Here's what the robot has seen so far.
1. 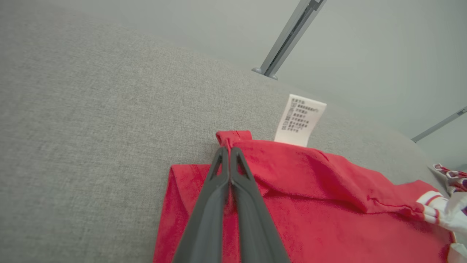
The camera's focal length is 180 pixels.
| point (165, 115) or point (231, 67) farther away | Point (231, 67) |
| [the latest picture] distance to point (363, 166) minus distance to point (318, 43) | -35 centimeters |
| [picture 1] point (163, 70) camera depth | 22 centimeters |
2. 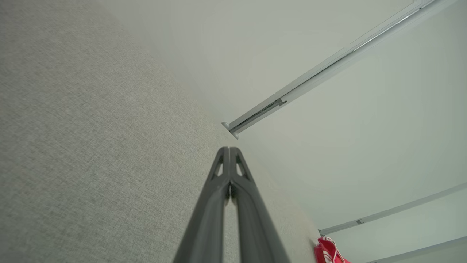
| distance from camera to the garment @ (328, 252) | 49 centimeters |
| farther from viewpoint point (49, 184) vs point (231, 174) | Point (49, 184) |
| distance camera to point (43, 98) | 16 centimeters |
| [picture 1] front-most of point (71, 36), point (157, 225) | Point (157, 225) |
